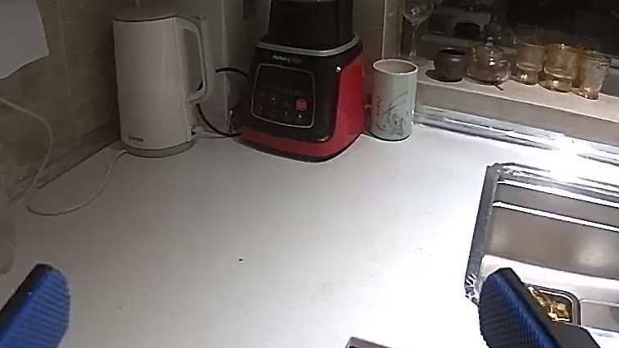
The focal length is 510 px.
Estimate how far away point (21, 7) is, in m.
0.696
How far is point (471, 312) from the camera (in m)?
0.544
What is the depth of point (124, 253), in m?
0.657
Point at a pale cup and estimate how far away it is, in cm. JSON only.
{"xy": [394, 101], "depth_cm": 92.0}
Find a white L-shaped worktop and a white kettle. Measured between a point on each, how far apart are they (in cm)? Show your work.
White L-shaped worktop: at (200, 327), depth ≈ 53.7 cm
White kettle: at (159, 84), depth ≈ 86.5 cm
Gap across the image ≈ 32.5 cm
Depth gap = 86.5 − 53.7 = 32.8 cm
Total distance = √(gap across the image² + depth gap²) = √(32.5² + 32.8²) = 46.2 cm
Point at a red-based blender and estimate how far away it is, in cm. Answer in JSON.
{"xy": [311, 39], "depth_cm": 85.5}
